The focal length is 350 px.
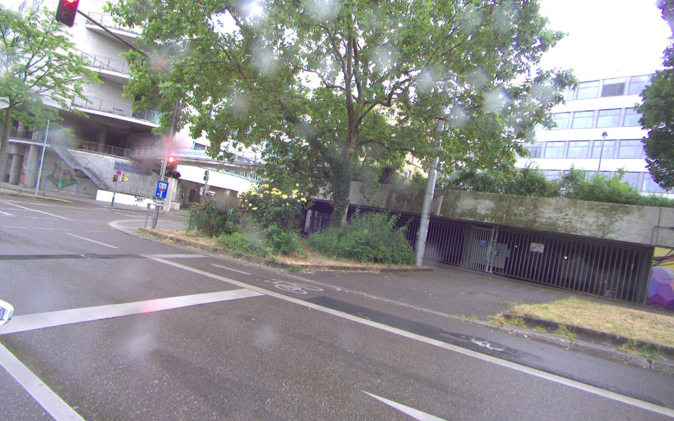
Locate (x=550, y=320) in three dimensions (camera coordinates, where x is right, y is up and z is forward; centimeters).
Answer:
(396, -181, 648)

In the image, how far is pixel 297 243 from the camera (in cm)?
1105

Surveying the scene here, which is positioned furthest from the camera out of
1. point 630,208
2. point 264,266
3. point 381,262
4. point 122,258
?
point 630,208

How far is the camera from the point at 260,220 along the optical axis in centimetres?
1131

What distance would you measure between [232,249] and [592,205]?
15.3m

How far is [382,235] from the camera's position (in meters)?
13.4

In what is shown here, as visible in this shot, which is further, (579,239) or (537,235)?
(537,235)

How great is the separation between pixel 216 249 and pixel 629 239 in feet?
53.3

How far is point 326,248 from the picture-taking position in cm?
1323

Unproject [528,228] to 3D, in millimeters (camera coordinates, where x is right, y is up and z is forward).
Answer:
(9154, -399, 16662)

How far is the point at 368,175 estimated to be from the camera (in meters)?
21.2

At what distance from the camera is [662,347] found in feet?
18.2

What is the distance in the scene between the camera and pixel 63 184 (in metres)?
37.3

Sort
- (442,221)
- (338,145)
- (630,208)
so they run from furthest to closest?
(442,221) → (338,145) → (630,208)

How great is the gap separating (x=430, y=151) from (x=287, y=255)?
5.48 m

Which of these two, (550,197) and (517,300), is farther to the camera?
(550,197)

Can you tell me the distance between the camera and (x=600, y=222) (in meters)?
15.0

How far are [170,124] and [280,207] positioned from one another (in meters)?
8.04

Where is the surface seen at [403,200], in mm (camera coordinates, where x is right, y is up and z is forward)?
(3974, 1156, 21266)

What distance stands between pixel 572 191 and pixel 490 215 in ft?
12.2

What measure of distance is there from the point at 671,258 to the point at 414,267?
986 centimetres

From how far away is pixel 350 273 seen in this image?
10707 mm

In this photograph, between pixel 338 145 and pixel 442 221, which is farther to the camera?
pixel 442 221
